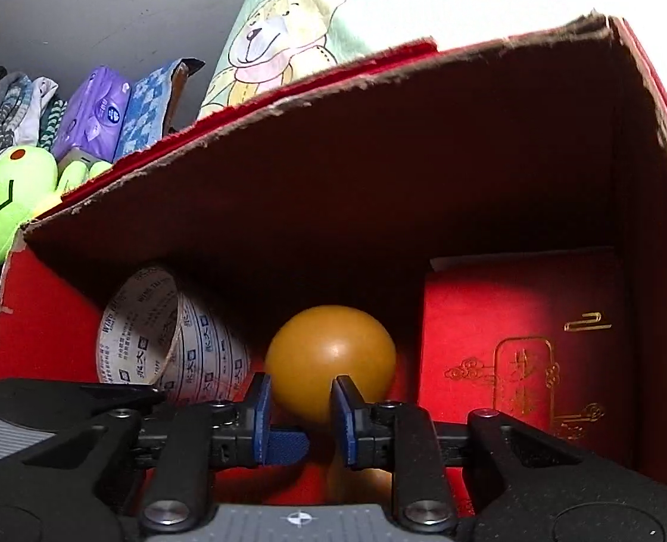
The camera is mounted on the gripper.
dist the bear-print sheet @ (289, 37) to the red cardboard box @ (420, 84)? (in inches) 12.4 inches
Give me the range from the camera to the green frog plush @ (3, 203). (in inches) 13.9 inches
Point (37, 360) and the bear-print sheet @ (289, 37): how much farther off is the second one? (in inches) 6.3 inches
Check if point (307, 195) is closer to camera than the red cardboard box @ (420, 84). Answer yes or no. no
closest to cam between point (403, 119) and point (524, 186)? point (403, 119)
